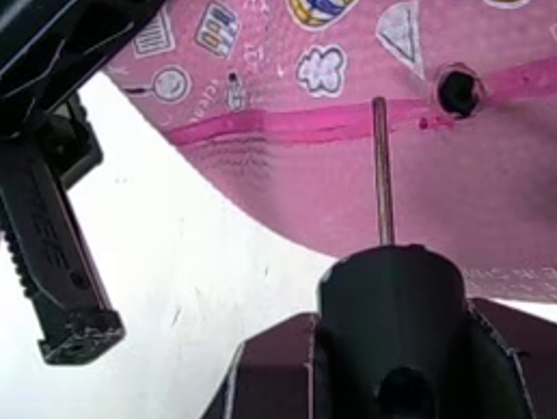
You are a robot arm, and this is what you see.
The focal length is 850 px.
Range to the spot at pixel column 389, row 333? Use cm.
8.4
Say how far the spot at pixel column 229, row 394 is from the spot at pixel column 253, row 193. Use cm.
8.8
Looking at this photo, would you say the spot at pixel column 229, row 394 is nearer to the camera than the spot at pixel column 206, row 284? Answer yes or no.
yes
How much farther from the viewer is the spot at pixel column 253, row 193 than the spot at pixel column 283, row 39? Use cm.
2.2
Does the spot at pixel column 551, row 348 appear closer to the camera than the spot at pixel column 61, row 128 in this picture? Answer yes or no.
yes
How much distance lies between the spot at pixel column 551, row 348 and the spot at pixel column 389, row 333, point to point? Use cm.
1.6
